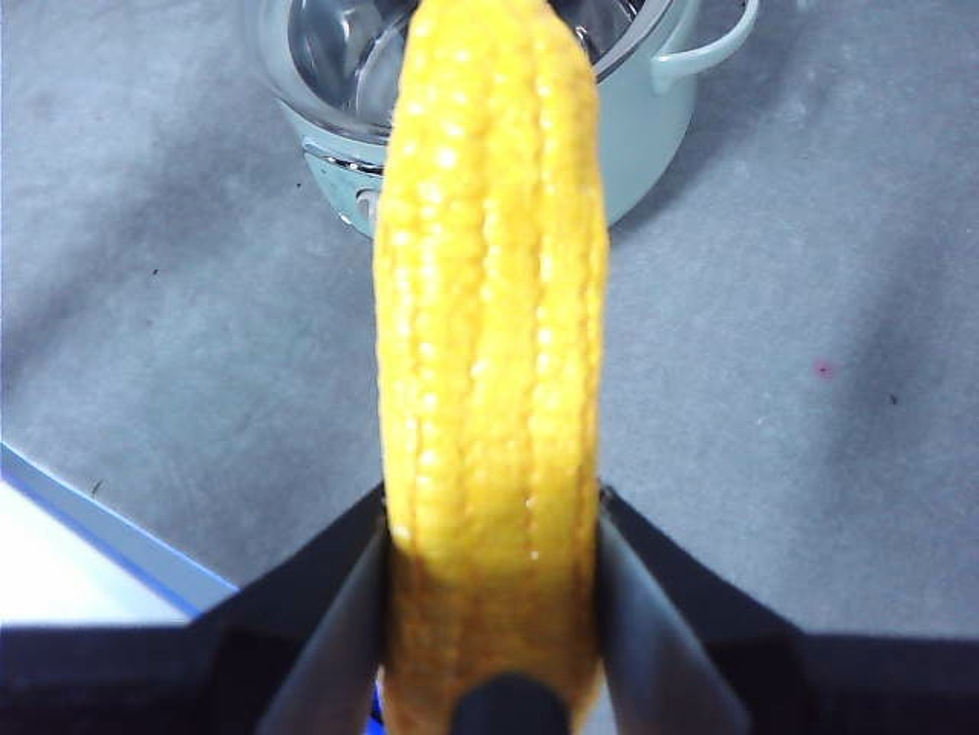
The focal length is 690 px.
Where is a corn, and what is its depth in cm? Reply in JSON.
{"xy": [490, 351], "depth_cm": 9.8}
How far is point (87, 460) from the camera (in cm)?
45.3
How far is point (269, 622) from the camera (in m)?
0.079
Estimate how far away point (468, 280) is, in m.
0.096
